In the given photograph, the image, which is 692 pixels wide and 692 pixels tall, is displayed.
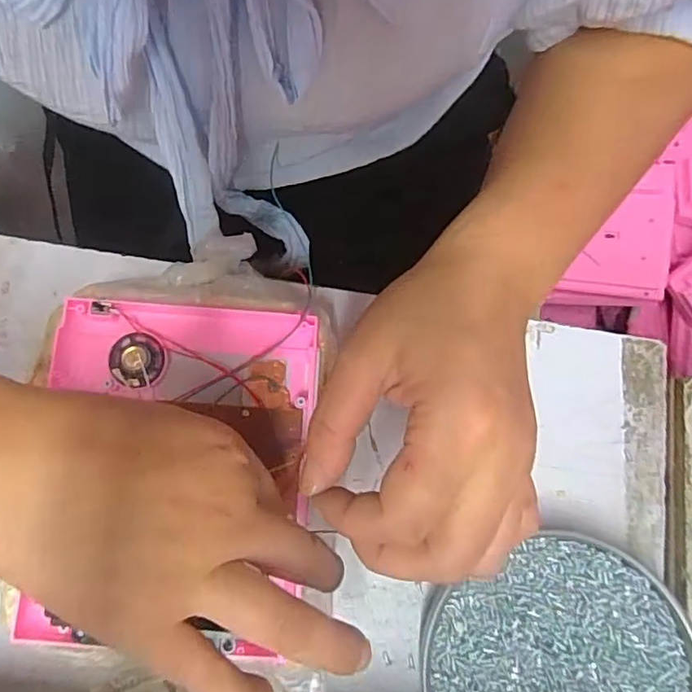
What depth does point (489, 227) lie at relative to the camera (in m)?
0.239

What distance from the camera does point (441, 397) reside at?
0.194 metres

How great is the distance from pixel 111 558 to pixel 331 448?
8.5cm

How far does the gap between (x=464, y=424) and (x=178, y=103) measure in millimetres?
192

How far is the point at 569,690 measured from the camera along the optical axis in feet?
0.991

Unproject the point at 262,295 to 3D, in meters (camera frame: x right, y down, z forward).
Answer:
(-0.049, -0.029, 0.300)

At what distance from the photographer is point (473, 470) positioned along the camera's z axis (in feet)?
0.642

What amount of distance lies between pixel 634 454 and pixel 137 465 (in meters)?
0.284

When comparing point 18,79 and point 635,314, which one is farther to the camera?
point 635,314

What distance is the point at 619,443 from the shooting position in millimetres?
348

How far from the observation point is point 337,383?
0.722 ft

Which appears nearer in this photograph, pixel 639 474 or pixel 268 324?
pixel 268 324

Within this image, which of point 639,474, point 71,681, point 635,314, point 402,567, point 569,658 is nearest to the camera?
point 402,567

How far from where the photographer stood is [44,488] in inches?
6.61

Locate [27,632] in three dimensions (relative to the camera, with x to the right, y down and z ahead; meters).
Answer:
(-0.147, 0.130, 0.244)

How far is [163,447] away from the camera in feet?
0.614

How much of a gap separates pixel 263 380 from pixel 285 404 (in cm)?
1.7

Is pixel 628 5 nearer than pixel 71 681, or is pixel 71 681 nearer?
pixel 628 5

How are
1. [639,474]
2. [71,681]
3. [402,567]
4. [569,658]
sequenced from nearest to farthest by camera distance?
[402,567], [71,681], [569,658], [639,474]

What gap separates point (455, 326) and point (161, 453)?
113mm

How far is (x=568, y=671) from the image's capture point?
30.4 cm

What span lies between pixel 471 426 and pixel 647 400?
0.684 feet

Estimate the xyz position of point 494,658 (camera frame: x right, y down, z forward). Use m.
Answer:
(0.070, 0.155, 0.300)
